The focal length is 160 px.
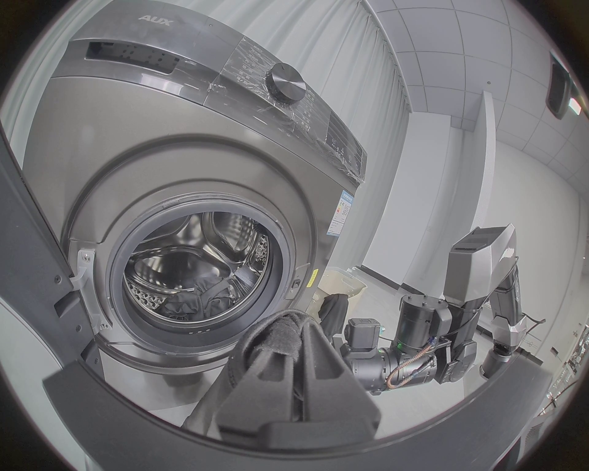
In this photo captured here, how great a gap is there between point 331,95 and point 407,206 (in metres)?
1.930

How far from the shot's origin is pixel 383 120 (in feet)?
4.647

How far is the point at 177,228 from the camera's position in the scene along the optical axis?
0.397 m

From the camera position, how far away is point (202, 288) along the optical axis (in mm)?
461

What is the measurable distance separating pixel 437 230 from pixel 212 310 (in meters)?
2.772

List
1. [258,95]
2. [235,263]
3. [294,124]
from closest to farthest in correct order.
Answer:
[258,95] → [294,124] → [235,263]

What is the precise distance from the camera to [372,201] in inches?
74.01

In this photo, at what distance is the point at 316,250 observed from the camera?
14.54 inches

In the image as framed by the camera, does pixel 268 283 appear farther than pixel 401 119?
No

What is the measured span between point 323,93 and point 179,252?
1.195 m

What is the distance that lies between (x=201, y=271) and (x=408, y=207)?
8.490 feet

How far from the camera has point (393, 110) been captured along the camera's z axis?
1.501 m

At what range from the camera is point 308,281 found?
397 mm

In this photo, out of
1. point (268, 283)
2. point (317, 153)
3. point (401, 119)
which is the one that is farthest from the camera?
point (401, 119)

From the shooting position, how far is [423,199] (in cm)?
190.6

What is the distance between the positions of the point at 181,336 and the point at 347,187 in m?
0.503

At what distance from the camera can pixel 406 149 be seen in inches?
80.02

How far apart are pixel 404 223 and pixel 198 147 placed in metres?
2.600

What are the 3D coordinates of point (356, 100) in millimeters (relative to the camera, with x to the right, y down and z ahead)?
(505, -1122, 1027)

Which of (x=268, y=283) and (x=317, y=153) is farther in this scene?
(x=268, y=283)

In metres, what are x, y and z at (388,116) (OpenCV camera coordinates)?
(1.111, -1.414, 1.461)

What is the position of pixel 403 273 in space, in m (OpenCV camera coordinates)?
(1.631, 0.587, 2.084)

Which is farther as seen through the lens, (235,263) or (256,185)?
(235,263)
